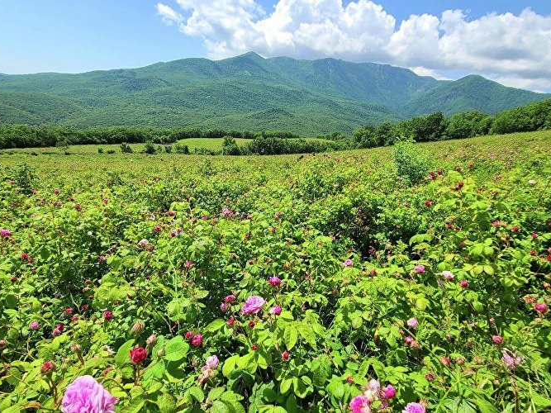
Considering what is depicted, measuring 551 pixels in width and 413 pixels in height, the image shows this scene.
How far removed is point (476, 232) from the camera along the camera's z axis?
2.87m

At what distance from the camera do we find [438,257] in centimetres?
327

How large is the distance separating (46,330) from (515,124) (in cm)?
7145

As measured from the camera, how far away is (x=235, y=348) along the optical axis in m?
2.80

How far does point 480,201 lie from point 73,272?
4841 millimetres

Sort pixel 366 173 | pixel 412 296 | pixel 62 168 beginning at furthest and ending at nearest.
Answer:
pixel 62 168 → pixel 366 173 → pixel 412 296

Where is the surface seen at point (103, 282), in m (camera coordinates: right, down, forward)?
(-1.53, 0.67, 2.65)

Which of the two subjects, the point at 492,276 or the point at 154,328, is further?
the point at 154,328

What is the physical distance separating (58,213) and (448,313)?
520 cm

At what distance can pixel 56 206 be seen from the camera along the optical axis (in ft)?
18.2

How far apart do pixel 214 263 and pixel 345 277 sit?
53.2 inches

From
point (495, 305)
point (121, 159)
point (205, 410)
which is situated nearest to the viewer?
point (205, 410)

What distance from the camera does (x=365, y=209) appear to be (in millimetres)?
6786

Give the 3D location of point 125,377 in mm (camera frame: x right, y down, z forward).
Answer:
(-732, 832, 1450)

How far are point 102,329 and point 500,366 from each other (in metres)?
2.98

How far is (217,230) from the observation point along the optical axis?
3.56 metres

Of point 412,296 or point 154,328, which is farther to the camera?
point 154,328

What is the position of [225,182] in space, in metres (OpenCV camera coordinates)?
(-1.76, -0.85, 10.36)

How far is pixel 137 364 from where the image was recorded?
57.9 inches

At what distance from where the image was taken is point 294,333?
5.44ft

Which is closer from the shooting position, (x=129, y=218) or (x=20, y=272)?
(x=20, y=272)

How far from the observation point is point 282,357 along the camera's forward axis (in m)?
1.82

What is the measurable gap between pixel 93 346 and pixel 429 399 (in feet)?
7.58
